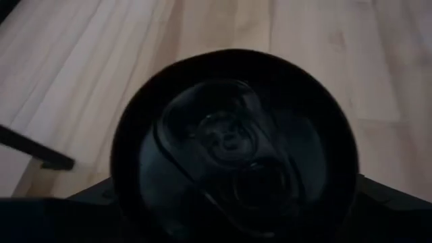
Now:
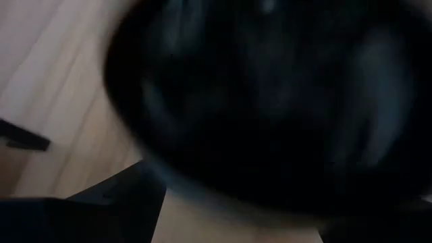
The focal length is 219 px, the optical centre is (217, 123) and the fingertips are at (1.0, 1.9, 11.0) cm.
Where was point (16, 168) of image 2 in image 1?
[47, 187]
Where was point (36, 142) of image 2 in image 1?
[61, 160]
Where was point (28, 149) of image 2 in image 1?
[57, 169]
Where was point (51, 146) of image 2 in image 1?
[76, 165]
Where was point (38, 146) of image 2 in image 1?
[63, 164]
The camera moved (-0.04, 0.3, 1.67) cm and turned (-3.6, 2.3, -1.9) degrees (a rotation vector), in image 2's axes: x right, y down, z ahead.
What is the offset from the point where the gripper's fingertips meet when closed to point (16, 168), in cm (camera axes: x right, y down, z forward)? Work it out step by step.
In image 1: (47, 187)
Lens distortion: small
Without the rotation = (47, 187) rotated by (3.6, -2.3, 1.9) degrees = (33, 168)
Shift in x = 33 - 16 = 17 px
Pixels from centre = 33 - 217 = -184 px
Depth = (focal length * move right - pixels from centre * move ahead) / shift = (219 * (-0.04) - (-184) * 1.67) / 17 = (-8.76 - (-307.28)) / 17 = 298.52 / 17 = 17.6 cm
Right of the camera = (x - centre x) * depth / focal length = (16 - 217) * 17.6 / 219 = -16.2 cm
Down from the camera = (y - centre y) * depth / focal length = (168 - 123) * 17.6 / 219 = 3.6 cm
From the fingertips = (right, down, depth) - fingertips = (-16.2, 3.6, 17.6) - (1.0, 1.9, 11.0) = (-17.2, 1.7, 6.6) cm
Is that point where the fingertips would close? no
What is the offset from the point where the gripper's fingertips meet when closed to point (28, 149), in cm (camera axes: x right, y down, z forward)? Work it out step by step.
In image 1: (57, 169)
Lens distortion: small
Without the rotation = (57, 169) rotated by (3.6, -2.3, 1.9) degrees = (44, 150)
Shift in x = 44 - 28 = 16 px
Pixels from centre = 44 - 217 = -173 px
Depth = (focal length * move right - pixels from centre * move ahead) / shift = (219 * (-0.04) - (-173) * 1.67) / 16 = (-8.76 - (-288.91)) / 16 = 280.15 / 16 = 17.5 cm
Right of the camera: about -15.3 cm
Down from the camera: about 2.1 cm
From the fingertips = (right, down, depth) - fingertips = (-15.3, 2.1, 17.5) - (1.0, 1.9, 11.0) = (-16.3, 0.2, 6.5) cm
Is that point where the fingertips would close? no
